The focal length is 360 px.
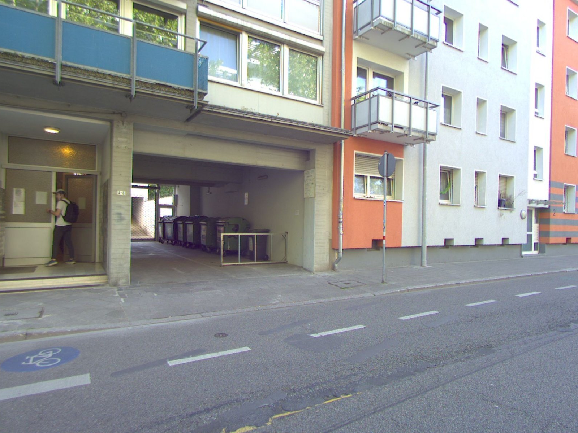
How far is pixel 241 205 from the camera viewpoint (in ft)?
47.6

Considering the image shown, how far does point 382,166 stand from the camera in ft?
29.6

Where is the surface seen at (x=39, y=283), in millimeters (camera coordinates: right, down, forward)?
(-4926, 1263, 6815)

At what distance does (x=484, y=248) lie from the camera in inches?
583

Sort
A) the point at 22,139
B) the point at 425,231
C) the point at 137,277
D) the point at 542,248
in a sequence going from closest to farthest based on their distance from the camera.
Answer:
the point at 137,277, the point at 22,139, the point at 425,231, the point at 542,248

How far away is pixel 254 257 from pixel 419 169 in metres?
6.32

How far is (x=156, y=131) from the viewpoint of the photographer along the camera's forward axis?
8.32 meters

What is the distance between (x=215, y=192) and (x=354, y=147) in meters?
8.31

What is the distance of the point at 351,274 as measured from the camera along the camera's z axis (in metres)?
9.57

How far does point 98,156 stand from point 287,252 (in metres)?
6.09

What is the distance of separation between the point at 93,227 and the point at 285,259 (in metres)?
5.65

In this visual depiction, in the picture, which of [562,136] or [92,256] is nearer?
[92,256]

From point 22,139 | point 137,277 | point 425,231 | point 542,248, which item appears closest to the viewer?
point 137,277

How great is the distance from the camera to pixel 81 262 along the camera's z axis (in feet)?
29.5

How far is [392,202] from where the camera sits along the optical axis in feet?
38.0

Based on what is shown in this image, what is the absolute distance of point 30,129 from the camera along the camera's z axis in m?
8.23

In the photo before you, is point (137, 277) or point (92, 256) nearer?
point (137, 277)

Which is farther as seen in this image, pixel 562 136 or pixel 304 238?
pixel 562 136

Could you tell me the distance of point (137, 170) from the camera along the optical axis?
40.5ft

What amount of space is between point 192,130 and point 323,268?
199 inches

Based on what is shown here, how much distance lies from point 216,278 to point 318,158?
14.3ft

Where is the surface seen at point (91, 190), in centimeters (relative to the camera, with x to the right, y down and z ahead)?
(-523, -67, 925)

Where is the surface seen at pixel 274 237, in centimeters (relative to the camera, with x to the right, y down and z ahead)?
(-50, 69, 1220)
